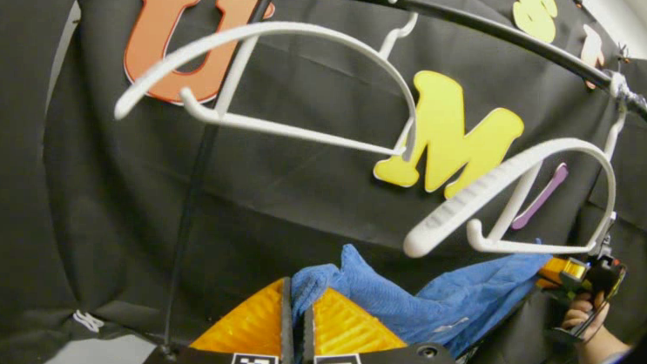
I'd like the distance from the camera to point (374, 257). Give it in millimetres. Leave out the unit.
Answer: 644
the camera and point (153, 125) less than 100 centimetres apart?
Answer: Yep
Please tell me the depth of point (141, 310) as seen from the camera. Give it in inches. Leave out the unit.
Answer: 28.0
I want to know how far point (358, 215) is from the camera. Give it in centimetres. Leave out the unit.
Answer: 59.6
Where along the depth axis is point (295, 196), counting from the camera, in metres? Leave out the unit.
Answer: 0.560
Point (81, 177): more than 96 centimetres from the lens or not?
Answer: Nope
